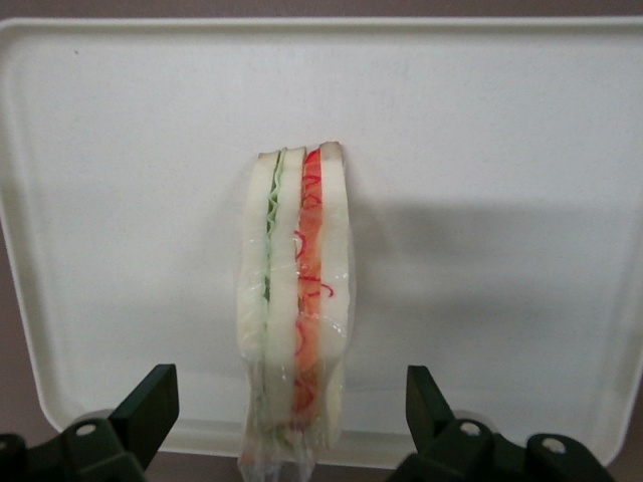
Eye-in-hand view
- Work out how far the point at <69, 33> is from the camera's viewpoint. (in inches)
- about 8.3in
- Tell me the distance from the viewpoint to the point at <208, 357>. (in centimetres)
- about 25.8cm
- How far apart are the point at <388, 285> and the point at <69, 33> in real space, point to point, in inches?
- about 8.9in
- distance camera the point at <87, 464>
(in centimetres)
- about 9.1cm
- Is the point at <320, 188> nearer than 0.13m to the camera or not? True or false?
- false
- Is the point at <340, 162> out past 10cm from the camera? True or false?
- true
